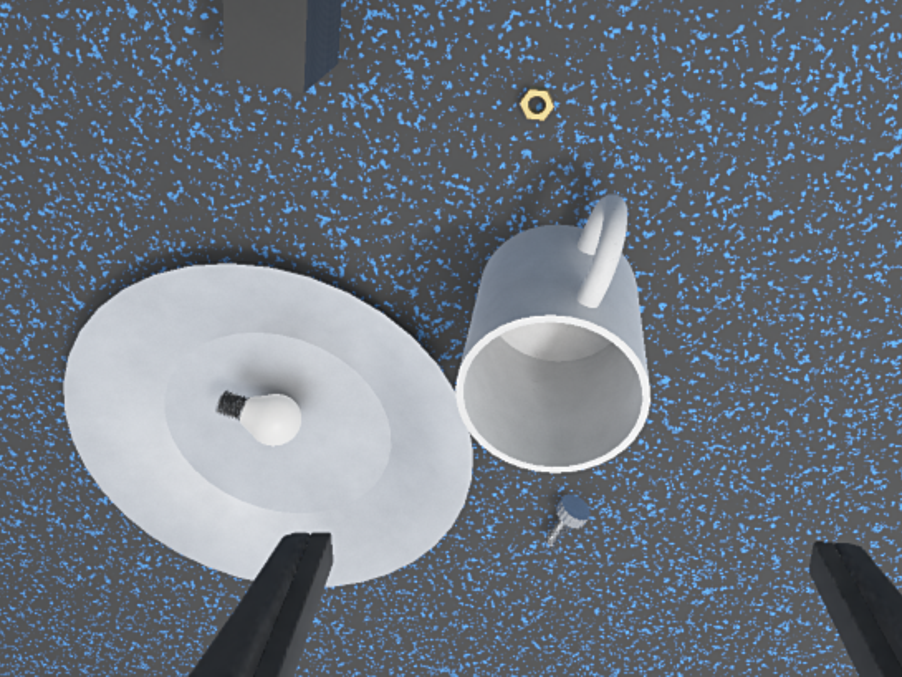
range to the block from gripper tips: 25.5 centimetres
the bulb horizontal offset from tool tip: left: 14.5 centimetres
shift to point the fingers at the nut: left: 0.5 centimetres / up: 1.5 centimetres
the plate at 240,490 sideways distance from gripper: left: 18.0 centimetres
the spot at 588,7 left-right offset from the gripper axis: right: 1.9 centimetres
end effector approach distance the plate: 31.9 centimetres
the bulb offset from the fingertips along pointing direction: 28.3 centimetres
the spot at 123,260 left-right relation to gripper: left
